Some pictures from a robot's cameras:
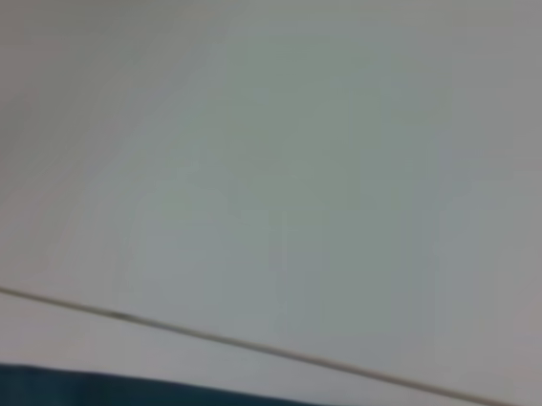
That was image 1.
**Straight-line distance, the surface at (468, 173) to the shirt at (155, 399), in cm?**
28.8

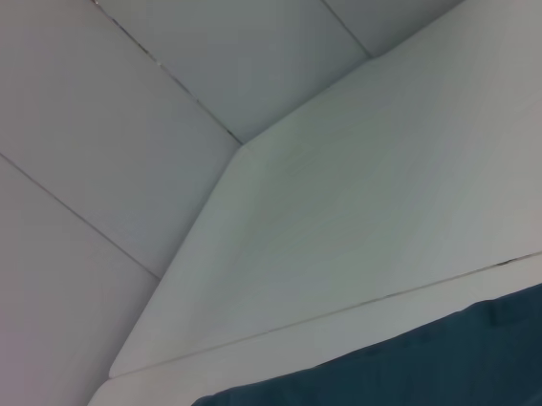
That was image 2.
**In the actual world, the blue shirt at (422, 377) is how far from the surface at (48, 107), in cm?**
78.2

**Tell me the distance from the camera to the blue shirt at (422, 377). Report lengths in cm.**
42.5

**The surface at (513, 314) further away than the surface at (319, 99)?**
No.

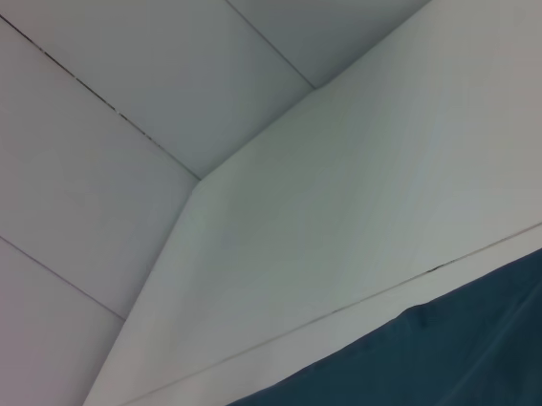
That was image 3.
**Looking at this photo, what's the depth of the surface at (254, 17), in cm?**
93.8

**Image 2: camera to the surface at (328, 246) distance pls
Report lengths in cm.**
66.1

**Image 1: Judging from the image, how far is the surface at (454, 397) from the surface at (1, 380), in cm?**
24.1

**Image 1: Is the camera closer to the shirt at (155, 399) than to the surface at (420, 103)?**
Yes.

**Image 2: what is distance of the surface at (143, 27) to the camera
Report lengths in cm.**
106.0

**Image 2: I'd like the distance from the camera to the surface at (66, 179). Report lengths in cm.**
97.1

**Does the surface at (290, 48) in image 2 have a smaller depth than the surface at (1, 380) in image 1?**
No.

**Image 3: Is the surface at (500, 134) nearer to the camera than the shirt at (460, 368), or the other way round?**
shirt at (460, 368)

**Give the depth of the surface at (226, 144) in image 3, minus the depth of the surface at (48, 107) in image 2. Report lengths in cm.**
17.7

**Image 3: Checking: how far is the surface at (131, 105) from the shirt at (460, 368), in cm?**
88.8

